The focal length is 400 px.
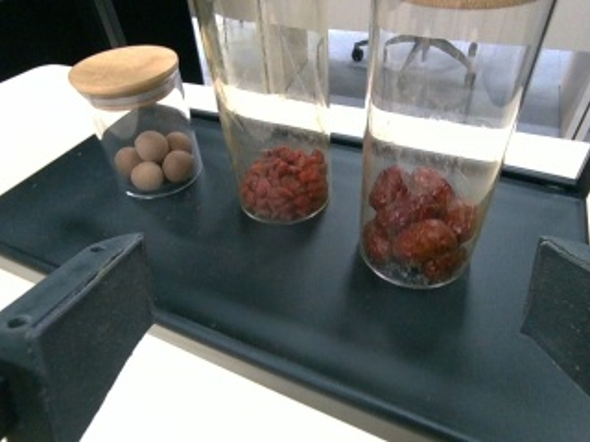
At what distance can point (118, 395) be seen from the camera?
0.637ft

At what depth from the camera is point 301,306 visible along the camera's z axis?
0.706 feet

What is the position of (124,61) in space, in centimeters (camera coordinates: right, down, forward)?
(-11.0, -10.3, 25.7)

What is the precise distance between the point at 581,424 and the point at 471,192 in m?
0.105

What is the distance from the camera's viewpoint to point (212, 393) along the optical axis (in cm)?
19.2

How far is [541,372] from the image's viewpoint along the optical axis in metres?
0.179

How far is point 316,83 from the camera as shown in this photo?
20.9cm

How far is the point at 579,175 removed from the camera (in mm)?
258

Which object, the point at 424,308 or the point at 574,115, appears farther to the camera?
the point at 574,115

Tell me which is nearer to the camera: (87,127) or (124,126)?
(124,126)

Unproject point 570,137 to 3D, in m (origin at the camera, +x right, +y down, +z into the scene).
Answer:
(0.964, -0.293, 1.383)

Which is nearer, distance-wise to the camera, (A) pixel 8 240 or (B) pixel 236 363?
(B) pixel 236 363

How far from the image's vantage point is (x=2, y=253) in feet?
0.836

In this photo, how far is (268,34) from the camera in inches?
7.25

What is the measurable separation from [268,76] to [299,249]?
0.336 ft

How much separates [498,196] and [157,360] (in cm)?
23.4

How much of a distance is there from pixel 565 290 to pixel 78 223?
0.285 meters

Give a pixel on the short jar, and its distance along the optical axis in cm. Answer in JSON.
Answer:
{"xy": [142, 126], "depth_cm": 25.4}
